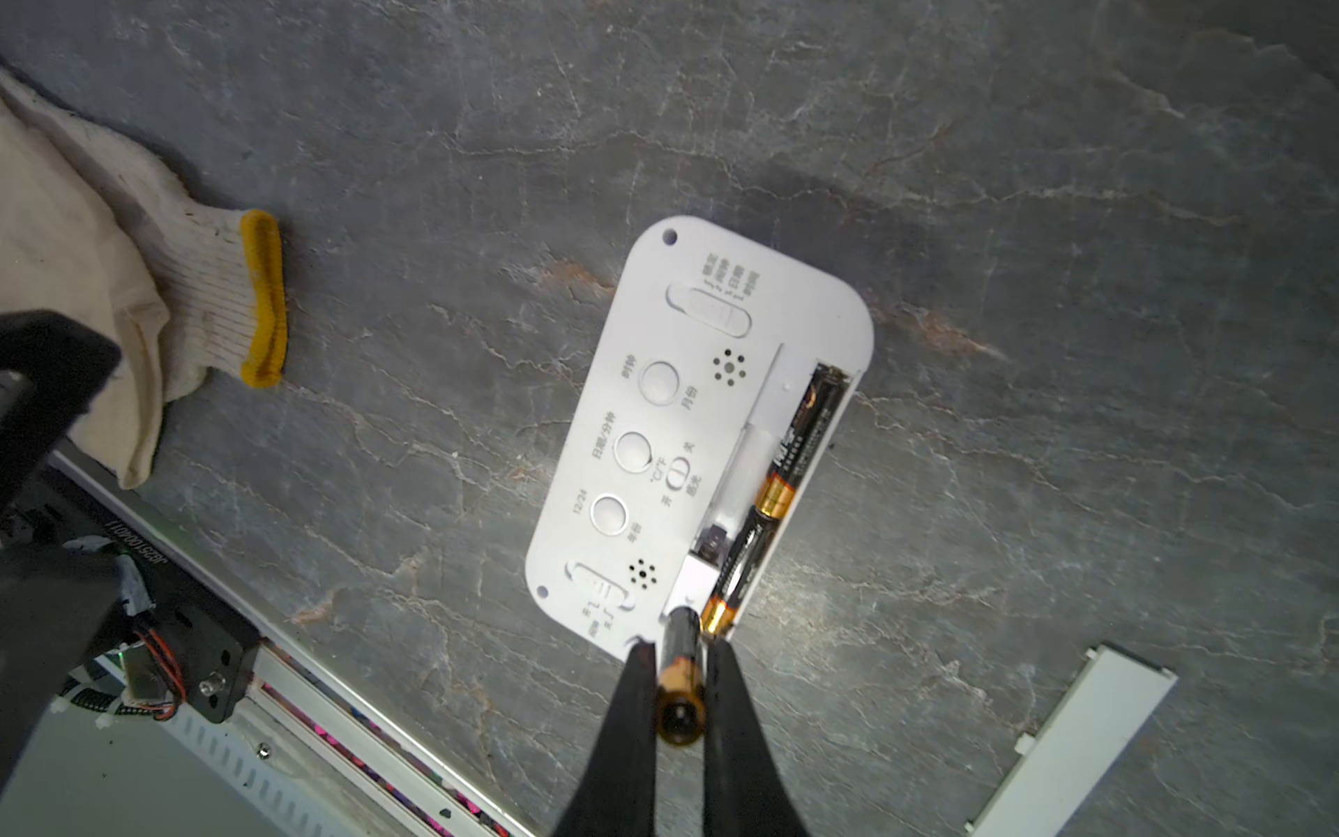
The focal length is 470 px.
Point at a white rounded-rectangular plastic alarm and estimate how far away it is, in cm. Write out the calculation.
Location: (736, 338)
Opposite edges: (600, 647), (774, 251)
Span in the image = √((774 − 600)² + (647 − 251)²) = 433 px
Real span ≈ 13.3 cm
Depth = focal length × real span ÷ span in the image = 470 × 13.3 ÷ 433 = 14.4 cm
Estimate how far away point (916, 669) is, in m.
0.186
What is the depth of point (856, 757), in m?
0.199
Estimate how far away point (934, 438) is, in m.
0.171
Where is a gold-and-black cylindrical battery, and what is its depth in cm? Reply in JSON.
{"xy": [681, 707], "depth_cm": 8.3}
